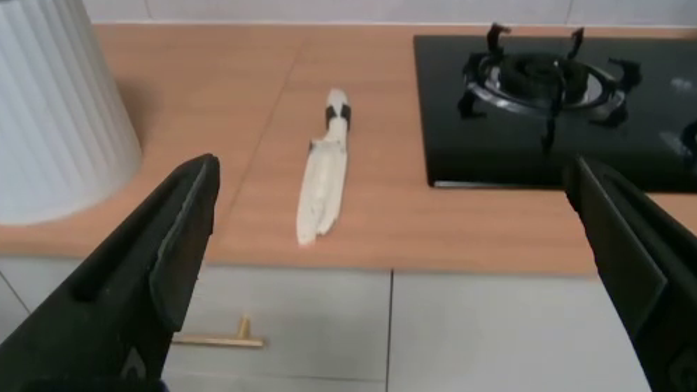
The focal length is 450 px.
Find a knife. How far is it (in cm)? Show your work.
Location: (325, 167)
Endpoints: (305, 165), (345, 171)
Span in pixels = sqrt((345 - 305)**2 + (171 - 165)**2) = 40 px
Physical span ~ 4.3 cm
Distance = focal length * physical span / span in pixels = 450 * 4.3 / 40 = 48.4 cm
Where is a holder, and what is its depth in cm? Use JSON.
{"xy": [18, 86], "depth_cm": 34.8}
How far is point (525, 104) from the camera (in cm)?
57.5
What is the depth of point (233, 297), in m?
0.433
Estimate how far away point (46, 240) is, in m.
0.403
